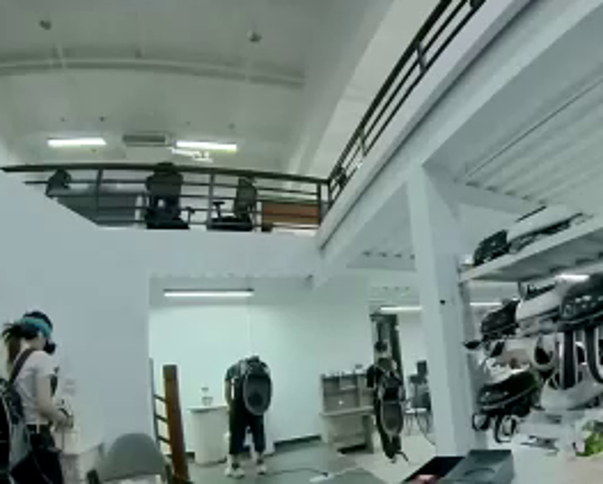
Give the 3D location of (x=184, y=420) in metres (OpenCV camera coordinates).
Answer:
(-1.745, 2.365, 4.593)

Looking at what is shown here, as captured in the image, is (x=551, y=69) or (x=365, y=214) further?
(x=365, y=214)

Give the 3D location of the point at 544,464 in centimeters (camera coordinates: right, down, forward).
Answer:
(67.2, 65.0, 70.2)

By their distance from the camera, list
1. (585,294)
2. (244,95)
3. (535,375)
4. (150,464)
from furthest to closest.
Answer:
(244,95) > (150,464) > (535,375) > (585,294)

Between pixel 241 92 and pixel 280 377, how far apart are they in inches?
196.24

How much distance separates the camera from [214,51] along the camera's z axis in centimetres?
566.0

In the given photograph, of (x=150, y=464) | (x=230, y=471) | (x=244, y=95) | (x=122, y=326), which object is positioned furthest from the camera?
(x=244, y=95)

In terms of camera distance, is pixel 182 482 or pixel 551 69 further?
pixel 182 482

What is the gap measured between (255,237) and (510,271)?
3273 mm

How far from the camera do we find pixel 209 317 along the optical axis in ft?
17.03

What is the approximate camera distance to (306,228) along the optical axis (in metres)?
4.84

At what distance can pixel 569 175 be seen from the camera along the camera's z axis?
96.35 inches

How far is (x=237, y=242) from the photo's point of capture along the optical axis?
4.43 metres

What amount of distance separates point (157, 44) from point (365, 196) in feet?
15.21

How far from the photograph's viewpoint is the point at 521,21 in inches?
52.48

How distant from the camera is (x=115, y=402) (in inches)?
88.96

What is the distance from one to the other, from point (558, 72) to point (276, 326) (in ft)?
15.86

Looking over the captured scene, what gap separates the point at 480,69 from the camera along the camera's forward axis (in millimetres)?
1625

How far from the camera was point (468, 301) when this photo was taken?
1.89m

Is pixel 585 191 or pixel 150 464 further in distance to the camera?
pixel 585 191

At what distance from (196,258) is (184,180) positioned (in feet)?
3.80

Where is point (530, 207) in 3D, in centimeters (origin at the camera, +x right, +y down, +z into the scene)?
(223.7, -43.3, 299.0)

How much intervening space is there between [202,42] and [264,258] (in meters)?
3.66
